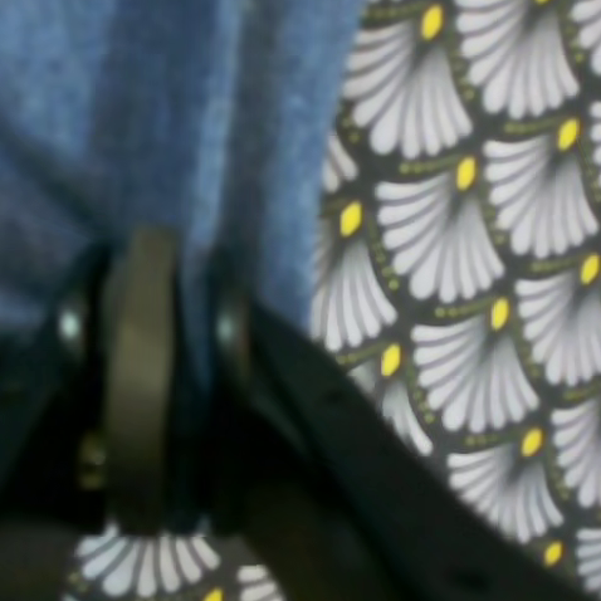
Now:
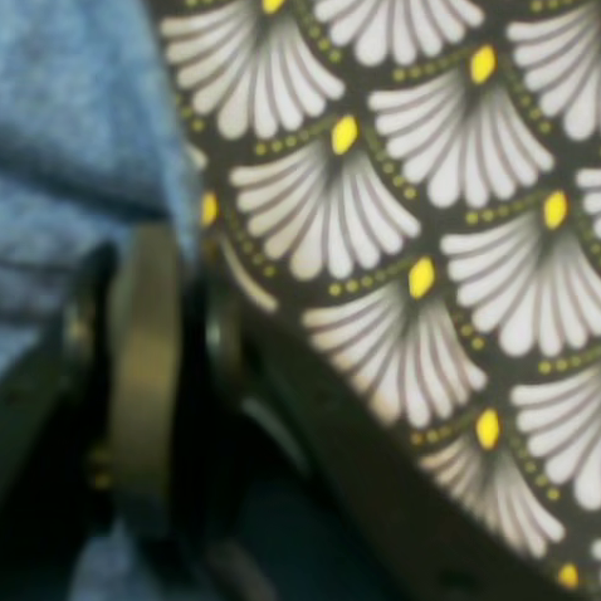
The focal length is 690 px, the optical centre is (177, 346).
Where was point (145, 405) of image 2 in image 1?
moved
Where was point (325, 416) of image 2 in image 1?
on the gripper
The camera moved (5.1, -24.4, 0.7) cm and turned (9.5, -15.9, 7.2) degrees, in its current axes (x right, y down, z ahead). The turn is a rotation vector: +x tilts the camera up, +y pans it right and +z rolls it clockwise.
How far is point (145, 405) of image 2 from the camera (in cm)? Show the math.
Same point in image 1: it moved, so can't triangulate
Depth ≈ 8.8 cm
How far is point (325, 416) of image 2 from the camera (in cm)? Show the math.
Same point in image 1: it moves with the camera, so can't triangulate
Depth ≈ 7.9 cm
